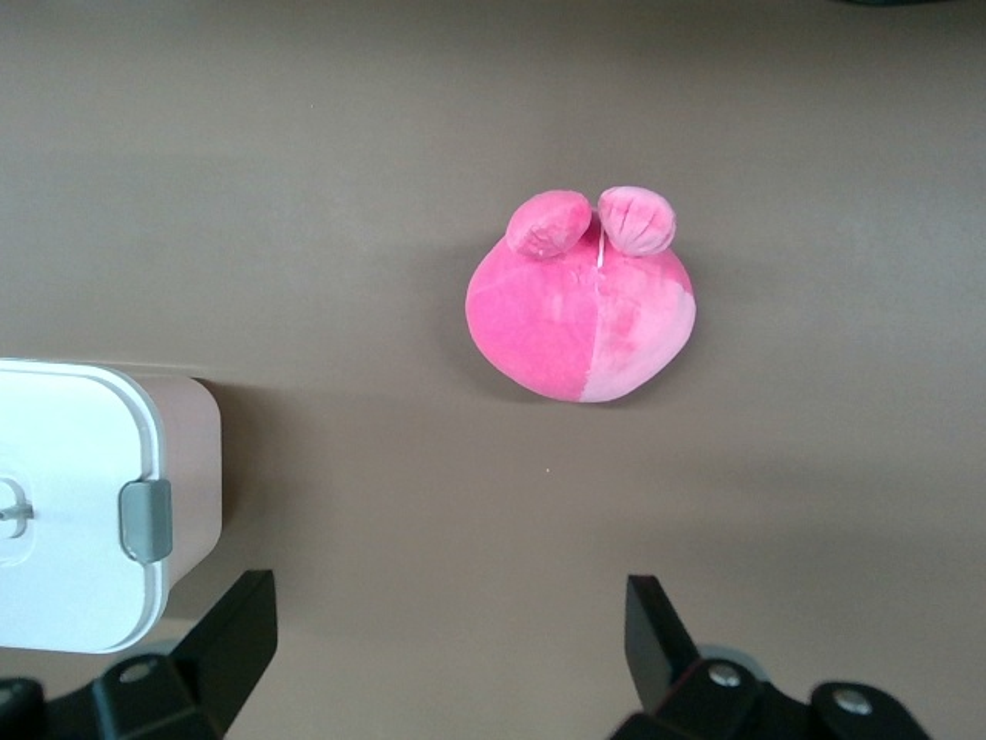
> How far is it from the fingertips to the toy (millimetres)? Digits only.
295
